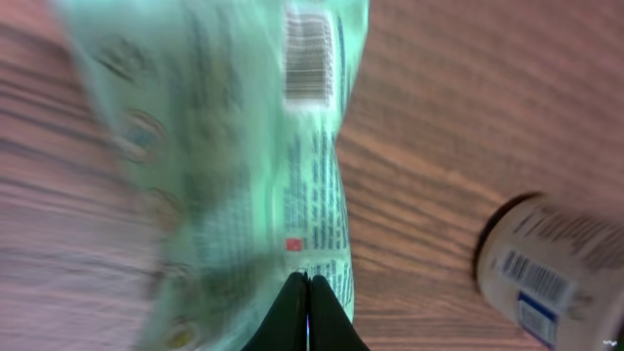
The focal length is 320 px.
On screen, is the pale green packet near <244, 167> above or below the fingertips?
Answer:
The pale green packet near <244, 167> appears above the fingertips in the frame.
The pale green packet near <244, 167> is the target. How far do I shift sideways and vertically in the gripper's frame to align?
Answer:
Shift 2.3 cm left and 2.7 cm up.
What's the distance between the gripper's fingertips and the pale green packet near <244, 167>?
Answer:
It's 4.7 cm.
